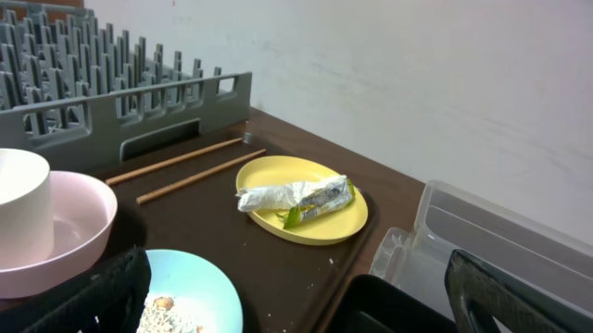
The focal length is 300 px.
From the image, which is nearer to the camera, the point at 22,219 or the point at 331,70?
the point at 22,219

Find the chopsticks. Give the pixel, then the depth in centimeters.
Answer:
(192, 178), 40.7 centimeters

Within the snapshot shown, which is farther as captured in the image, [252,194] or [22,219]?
[252,194]

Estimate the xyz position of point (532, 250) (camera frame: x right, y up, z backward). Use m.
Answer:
(0.269, -0.096, -0.336)

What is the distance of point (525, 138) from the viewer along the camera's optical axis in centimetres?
49.4

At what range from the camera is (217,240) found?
1.075ft

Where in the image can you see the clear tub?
(500,241)

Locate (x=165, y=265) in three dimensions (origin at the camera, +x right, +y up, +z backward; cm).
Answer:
(-10.3, -8.1, -24.0)

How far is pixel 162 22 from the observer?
75.9 cm

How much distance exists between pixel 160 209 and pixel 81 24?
2.111 ft

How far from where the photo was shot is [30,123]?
0.989ft

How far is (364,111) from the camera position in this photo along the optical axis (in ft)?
1.97

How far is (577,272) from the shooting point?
0.32m

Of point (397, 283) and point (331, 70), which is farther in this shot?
point (331, 70)

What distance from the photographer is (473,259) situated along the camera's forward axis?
3.22 inches

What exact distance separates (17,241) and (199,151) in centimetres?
27.7

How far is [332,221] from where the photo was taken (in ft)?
1.31

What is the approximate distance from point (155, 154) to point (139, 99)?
0.272 ft

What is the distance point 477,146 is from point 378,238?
28.0cm
